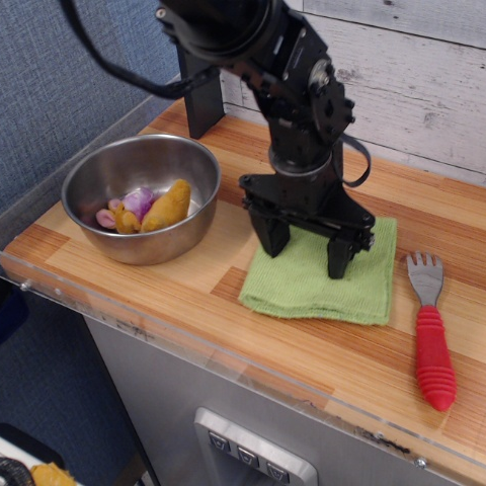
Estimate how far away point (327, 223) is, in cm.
43.4
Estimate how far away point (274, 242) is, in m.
0.471
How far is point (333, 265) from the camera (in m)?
0.445
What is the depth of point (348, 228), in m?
0.421
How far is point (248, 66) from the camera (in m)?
0.288
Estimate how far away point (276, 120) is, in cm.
36.1
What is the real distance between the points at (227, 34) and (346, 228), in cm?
19.1
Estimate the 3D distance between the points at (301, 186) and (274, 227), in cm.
7.2
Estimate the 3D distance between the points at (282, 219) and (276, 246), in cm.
3.7
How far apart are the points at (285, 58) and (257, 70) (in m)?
0.018
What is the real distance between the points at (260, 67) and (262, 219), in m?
0.162
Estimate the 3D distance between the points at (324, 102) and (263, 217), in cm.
12.2
